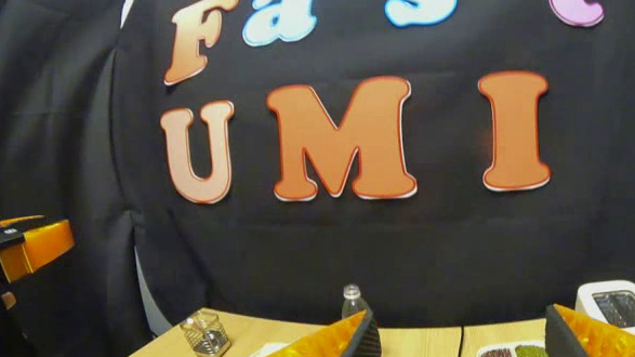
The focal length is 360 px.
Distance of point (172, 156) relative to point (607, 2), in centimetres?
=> 131.2 centimetres.
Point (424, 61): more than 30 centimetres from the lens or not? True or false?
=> True.
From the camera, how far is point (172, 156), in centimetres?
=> 99.9 centimetres.
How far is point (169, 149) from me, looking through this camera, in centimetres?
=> 100.2 centimetres.
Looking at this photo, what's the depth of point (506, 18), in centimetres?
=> 63.8 centimetres.
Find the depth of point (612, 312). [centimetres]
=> 34.6 centimetres.
